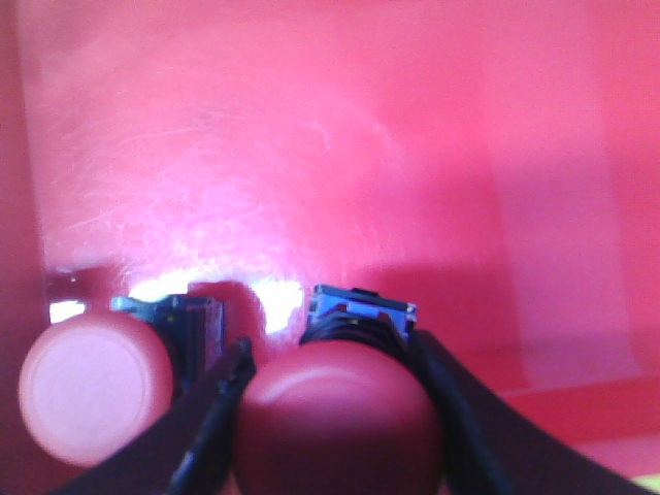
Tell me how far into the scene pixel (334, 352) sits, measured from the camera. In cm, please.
8.7
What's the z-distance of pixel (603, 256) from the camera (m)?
0.205
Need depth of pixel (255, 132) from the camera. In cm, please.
20.8
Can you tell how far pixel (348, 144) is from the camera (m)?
0.208
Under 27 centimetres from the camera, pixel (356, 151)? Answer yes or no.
Yes.
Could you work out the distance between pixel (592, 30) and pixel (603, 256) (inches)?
3.6
